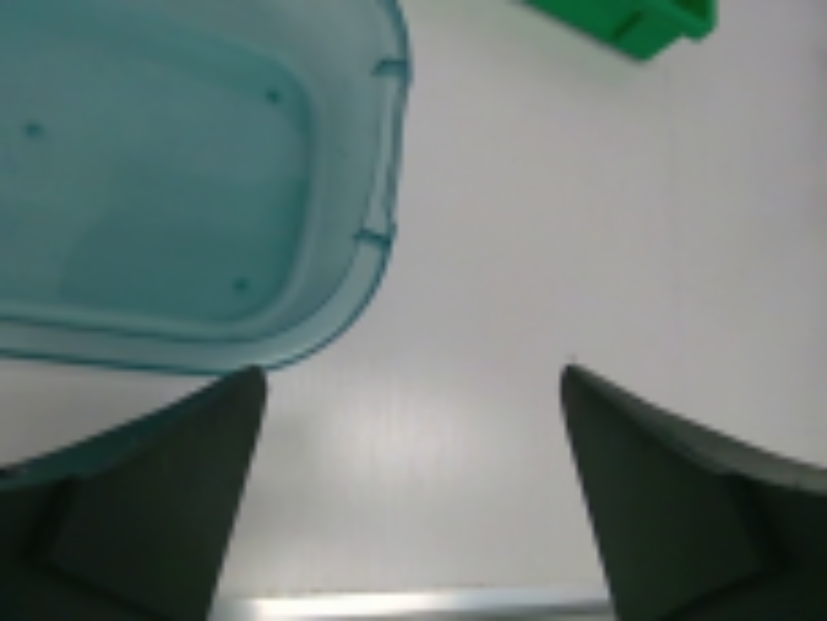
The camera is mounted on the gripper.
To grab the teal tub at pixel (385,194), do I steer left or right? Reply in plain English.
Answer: With respect to the fingers, the teal tub at pixel (385,194) is located on the left.
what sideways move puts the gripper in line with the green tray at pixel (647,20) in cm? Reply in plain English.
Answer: Compared with the fingertips, the green tray at pixel (647,20) sits off to the side by 19.2 centimeters to the right.
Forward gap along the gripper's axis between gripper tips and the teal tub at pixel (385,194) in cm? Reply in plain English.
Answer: To be level with the teal tub at pixel (385,194), the gripper must still advance 12.5 centimeters.
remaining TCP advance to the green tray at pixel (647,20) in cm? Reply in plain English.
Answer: Ignoring sideways offset, the green tray at pixel (647,20) is ahead of the fingertips along the approach axis by 37.4 centimeters.
